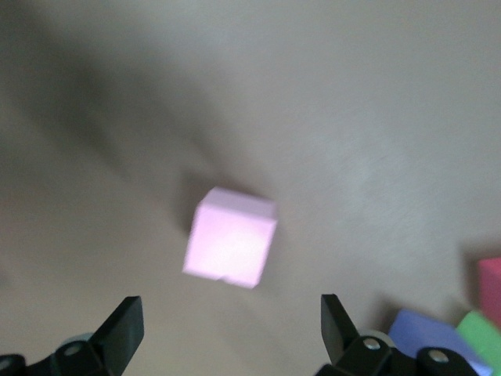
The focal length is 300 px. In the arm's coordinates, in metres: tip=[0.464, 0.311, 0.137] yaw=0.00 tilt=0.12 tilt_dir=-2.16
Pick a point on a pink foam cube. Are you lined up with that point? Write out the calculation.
Pink foam cube: at (230, 247)
Going straight down, the gripper lands at: (244, 241)
Gap right in the image ≈ -0.012 m
Gap up in the image ≈ -0.006 m
Image right, in the arm's axes = (cos(yaw), sin(yaw)) = (cos(0.00), sin(0.00)) = (1.000, 0.000)
Image up, in the arm's axes = (-sin(yaw), cos(yaw)) = (0.000, 1.000)
Move = gap right · image right + gap up · image up = -0.012 · (1.000, 0.000) + (-0.006) · (0.000, 1.000) = (-0.012, -0.006) m
Goal = tip + move = (0.464, 0.311) + (-0.012, -0.006) = (0.452, 0.305) m
Length of the move = √((-0.012)² + (-0.006)²) = 0.013 m
Lined up (within 0.02 m)? 0.013 < 0.02, so yes
